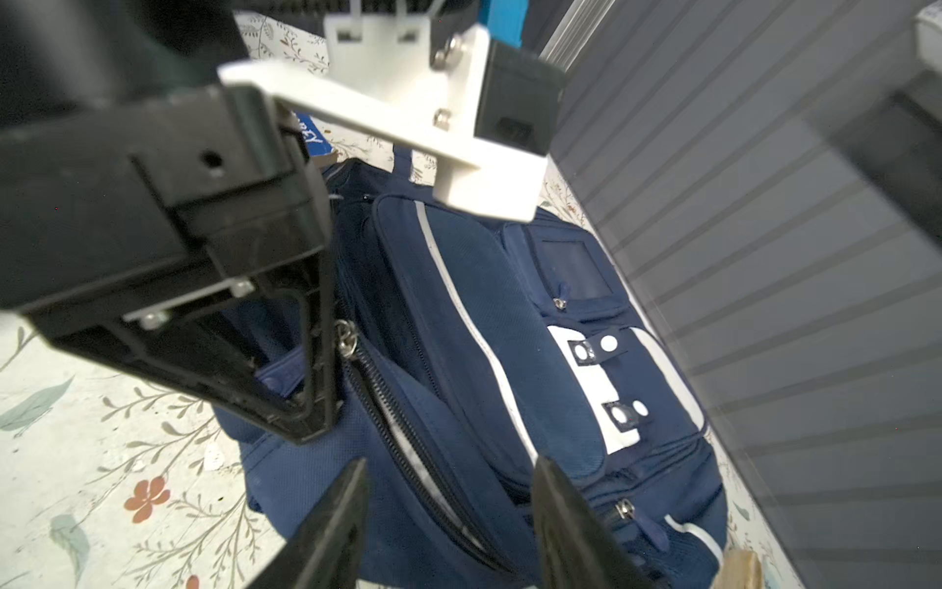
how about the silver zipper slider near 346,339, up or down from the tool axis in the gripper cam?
up
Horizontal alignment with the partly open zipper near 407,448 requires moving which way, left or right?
left
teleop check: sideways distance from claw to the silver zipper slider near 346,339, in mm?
39mm left
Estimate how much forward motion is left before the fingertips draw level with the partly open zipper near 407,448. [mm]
28mm
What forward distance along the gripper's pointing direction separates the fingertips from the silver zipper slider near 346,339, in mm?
40mm
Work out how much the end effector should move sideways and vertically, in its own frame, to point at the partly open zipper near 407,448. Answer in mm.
18mm left and 24mm down
